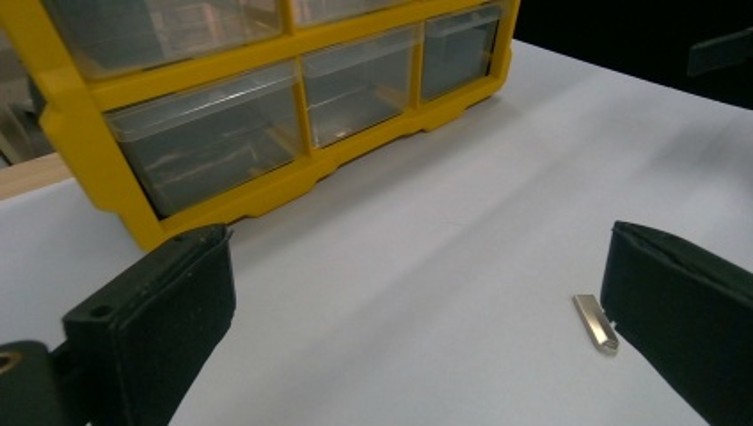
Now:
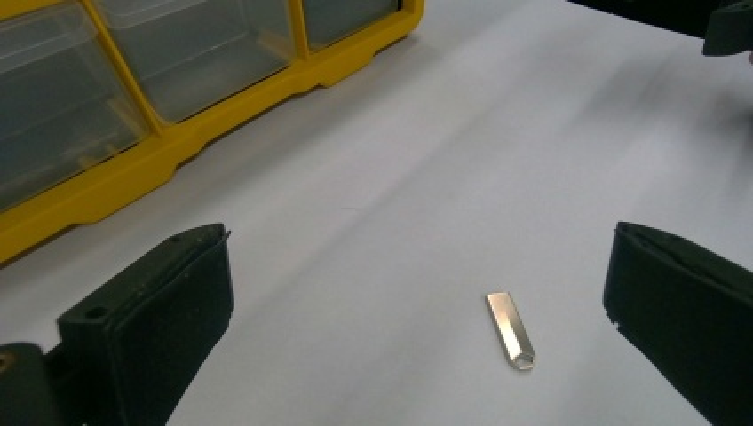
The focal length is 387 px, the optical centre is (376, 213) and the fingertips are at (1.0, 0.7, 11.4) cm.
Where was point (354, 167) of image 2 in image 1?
[456, 193]
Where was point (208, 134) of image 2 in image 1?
[341, 158]
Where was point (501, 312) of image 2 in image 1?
[588, 309]
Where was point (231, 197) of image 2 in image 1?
[359, 208]
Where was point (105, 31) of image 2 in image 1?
[301, 78]
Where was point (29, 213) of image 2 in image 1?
[219, 204]
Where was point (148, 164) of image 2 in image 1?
[299, 177]
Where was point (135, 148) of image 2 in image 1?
[291, 164]
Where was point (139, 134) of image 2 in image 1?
[294, 153]
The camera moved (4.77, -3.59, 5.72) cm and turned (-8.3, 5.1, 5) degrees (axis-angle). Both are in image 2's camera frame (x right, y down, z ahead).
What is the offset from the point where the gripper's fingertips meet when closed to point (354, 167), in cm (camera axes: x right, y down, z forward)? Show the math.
Same point in image 1: (456, 193)
Lens distortion: small
Without the rotation = (456, 193) rotated by (8.3, -5.1, -5) degrees = (417, 131)
Shift in x = 417 - 354 = 63 px
Pixels from centre = 417 - 376 = 41 px
Depth = (focal length * move right - pixels from centre * move ahead) / shift = (387 * 4.77 - 41 * 5.72) / 63 = (1845.99 - 234.52) / 63 = 1611.47 / 63 = 25.6 cm
Right of the camera = (x - centre x) * depth / focal length = (354 - 376) * 25.6 / 387 = -1.5 cm
Down from the camera = (y - centre y) * depth / focal length = (167 - 213) * 25.6 / 387 = -3.0 cm
From the fingertips = (right, down, depth) - fingertips = (-1.5, -3.0, 25.6) - (1.0, 0.7, 11.4) = (-2.5, -3.7, 14.2) cm
Would closing now pinch that exact spot? no
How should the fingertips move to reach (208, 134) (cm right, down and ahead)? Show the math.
Same point in image 1: (341, 158)
Lens distortion: small
Without the rotation = (341, 158) rotated by (8.3, -5.1, -5) degrees = (297, 103)
Shift in x = 297 - 208 = 89 px
Pixels from centre = 297 - 376 = -79 px
Depth = (focal length * move right - pixels from centre * move ahead) / shift = (387 * 4.77 - (-79) * 5.72) / 89 = (1845.99 - (-451.88)) / 89 = 2297.87 / 89 = 25.8 cm
Right of the camera = (x - centre x) * depth / focal length = (208 - 376) * 25.8 / 387 = -11.2 cm
Down from the camera = (y - centre y) * depth / focal length = (134 - 213) * 25.8 / 387 = -5.3 cm
From the fingertips = (right, down, depth) - fingertips = (-11.2, -5.3, 25.8) - (1.0, 0.7, 11.4) = (-12.2, -6.0, 14.4) cm
Would closing now pinch that exact spot? no
